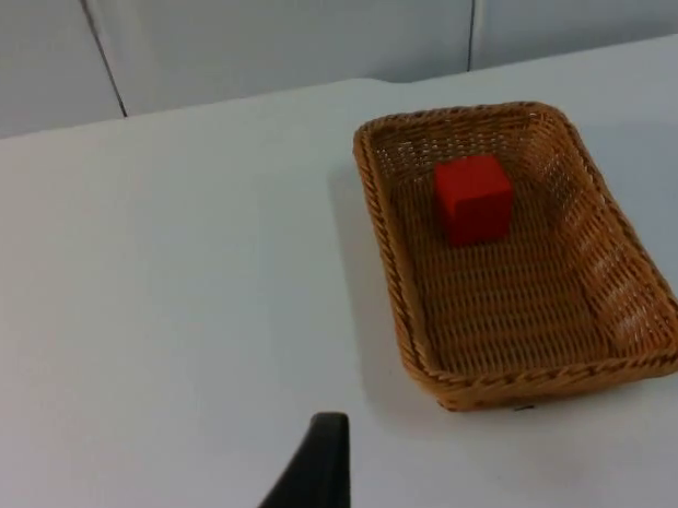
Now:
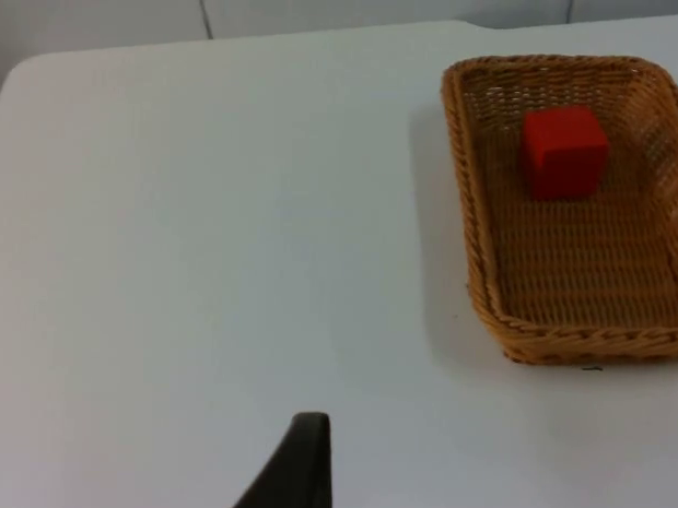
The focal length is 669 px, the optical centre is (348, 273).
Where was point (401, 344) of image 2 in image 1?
[340, 406]
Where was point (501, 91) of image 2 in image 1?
[411, 145]
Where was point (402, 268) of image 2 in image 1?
[334, 327]
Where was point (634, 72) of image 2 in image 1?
[532, 115]
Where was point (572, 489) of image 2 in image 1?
out of view
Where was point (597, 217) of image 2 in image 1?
[513, 258]
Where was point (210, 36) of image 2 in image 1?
[123, 113]
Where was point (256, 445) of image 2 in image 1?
out of view
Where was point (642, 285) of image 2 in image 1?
[561, 320]
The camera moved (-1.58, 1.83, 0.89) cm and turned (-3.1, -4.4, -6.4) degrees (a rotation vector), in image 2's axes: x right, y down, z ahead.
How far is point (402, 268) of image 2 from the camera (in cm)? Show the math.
In image 1: (334, 327)
Lens distortion: small
With the camera's turn undone = (334, 327) rotated by (3.1, 4.4, 6.4) degrees = (381, 292)
Disparity in y = 292 - 268 = 24 px
Pixels from centre = 292 - 273 = 19 px
Depth = (focal length * move down - pixels from centre * move ahead) / disparity = (669 * 1.83 - 19 * 0.89) / 24 = (1224.27 - 16.91) / 24 = 1207.36 / 24 = 50.3 cm
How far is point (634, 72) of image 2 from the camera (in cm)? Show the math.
In image 1: (532, 115)
Lens distortion: small
With the camera's turn undone = (532, 115) rotated by (3.1, 4.4, 6.4) degrees = (611, 97)
Disparity in y = 97 - 72 = 25 px
Pixels from centre = 97 - 273 = -176 px
Depth = (focal length * move down - pixels from centre * move ahead) / disparity = (669 * 1.83 - (-176) * 0.89) / 25 = (1224.27 - (-156.64)) / 25 = 1380.91 / 25 = 55.2 cm
